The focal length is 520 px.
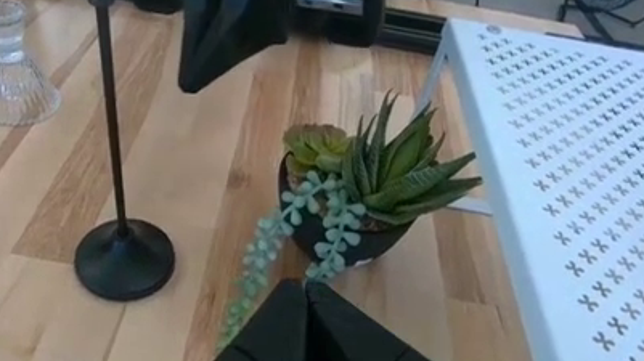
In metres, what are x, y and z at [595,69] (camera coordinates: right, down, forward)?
(0.166, -0.067, 0.351)

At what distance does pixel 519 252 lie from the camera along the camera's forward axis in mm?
215

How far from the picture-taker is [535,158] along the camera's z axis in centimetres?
26.4

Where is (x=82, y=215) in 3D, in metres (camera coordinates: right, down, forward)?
(-0.176, 0.026, 0.366)

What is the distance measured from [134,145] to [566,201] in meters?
0.33

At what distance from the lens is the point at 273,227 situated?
342 millimetres

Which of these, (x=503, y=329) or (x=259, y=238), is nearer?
(x=259, y=238)

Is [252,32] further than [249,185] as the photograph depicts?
No

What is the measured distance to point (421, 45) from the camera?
662 millimetres

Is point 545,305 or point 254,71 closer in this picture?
point 545,305

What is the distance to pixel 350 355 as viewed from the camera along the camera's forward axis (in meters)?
0.07

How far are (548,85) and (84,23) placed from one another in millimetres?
478

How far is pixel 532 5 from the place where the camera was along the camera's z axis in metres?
3.08

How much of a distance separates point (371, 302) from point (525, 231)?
0.549ft

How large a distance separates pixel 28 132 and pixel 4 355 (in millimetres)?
211

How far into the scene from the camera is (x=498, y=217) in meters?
0.24

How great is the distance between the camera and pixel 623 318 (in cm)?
19.8

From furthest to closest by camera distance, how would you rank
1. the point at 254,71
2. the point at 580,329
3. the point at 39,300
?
1. the point at 254,71
2. the point at 39,300
3. the point at 580,329

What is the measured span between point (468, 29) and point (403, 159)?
101 millimetres

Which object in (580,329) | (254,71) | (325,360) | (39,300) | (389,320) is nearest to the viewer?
(325,360)

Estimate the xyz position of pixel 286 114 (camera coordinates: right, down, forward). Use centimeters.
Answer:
(-3.6, -6.3, 51.4)

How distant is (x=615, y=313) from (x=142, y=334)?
0.25 metres

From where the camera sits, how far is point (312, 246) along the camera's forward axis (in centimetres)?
34.1
